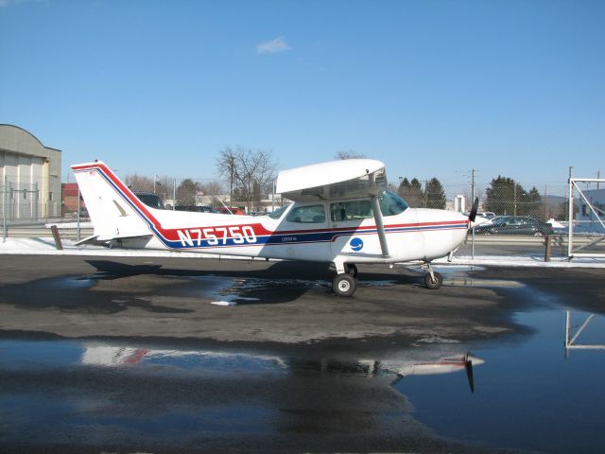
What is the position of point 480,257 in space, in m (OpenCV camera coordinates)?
(6.02, 1.04, 17.69)

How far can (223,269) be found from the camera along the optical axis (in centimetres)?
1476

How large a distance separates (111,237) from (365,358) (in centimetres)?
752

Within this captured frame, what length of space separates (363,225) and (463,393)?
6075 mm

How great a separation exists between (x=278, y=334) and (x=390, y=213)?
4.55m

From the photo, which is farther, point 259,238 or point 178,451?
point 259,238

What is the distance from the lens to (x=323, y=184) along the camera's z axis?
27.3ft

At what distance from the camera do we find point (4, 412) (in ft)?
14.3

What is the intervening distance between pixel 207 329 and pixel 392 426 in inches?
153

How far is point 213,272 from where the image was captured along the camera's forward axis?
1393 centimetres

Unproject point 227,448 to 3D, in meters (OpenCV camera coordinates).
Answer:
(-0.54, 1.59, 3.76)

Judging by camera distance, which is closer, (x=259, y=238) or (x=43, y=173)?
(x=259, y=238)

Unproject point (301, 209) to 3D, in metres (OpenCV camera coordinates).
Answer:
(-0.03, -0.37, 11.13)

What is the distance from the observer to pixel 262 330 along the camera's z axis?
293 inches

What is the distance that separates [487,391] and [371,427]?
1.47m

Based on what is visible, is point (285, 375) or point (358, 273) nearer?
point (285, 375)

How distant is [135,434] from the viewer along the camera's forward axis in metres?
3.97

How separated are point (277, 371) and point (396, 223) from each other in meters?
5.85

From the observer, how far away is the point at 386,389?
5039 millimetres

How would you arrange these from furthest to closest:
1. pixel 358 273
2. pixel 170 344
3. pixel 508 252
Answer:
pixel 508 252 > pixel 358 273 > pixel 170 344

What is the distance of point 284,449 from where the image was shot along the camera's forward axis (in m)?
3.77

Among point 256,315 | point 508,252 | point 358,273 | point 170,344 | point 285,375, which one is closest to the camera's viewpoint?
point 285,375

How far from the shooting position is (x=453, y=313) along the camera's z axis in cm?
882
